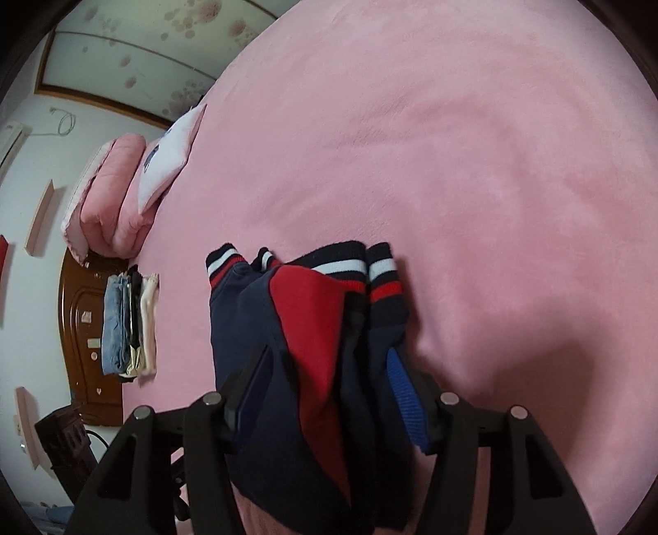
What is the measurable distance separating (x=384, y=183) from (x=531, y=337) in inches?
4.95

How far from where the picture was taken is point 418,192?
138 mm

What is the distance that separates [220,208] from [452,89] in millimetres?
319

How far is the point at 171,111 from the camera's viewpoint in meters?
1.515

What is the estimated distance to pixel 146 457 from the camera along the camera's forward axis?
0.135 ft

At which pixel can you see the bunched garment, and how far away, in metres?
(304, 329), 0.117 metres

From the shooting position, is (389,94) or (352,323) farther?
(389,94)

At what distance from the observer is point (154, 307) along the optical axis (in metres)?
0.551

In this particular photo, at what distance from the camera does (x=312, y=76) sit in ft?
0.808

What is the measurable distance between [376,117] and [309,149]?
7.3cm

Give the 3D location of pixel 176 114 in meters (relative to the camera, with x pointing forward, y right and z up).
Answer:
(1.570, -1.374, 1.513)

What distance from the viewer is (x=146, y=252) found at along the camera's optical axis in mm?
879

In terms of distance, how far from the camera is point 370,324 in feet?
0.404

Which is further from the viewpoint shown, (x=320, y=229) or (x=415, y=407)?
(x=320, y=229)

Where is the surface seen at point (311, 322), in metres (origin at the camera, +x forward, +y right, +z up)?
(0.117, -0.009, -0.018)

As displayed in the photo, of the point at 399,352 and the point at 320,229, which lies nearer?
the point at 399,352

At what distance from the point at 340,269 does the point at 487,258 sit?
0.255ft

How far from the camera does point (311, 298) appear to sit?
0.119m

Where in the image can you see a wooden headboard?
[86, 350]
